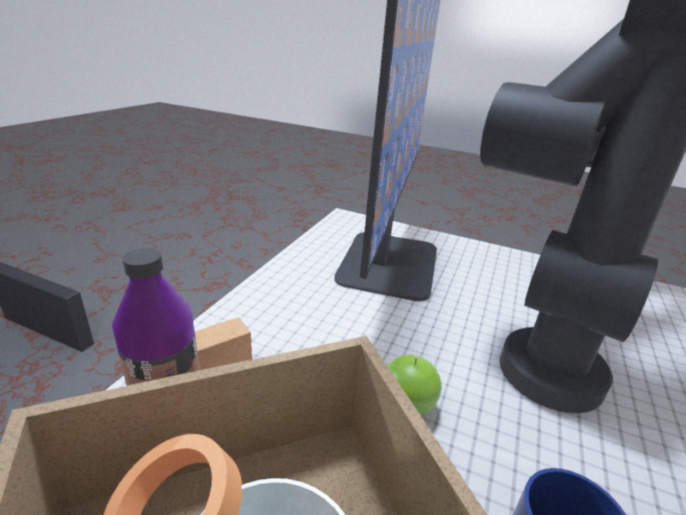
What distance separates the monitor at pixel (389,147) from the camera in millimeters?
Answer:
481 mm, roughly.
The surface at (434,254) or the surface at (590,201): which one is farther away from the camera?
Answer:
The surface at (434,254).
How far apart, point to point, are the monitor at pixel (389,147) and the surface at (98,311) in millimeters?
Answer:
About 1673 mm apart.
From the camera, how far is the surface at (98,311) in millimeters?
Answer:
About 1735 mm.
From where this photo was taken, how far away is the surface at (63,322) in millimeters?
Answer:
I'd estimate 1480 mm.
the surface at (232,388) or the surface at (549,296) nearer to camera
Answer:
The surface at (232,388) is closest.
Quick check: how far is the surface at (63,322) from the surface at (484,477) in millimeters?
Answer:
My estimate is 1530 mm.
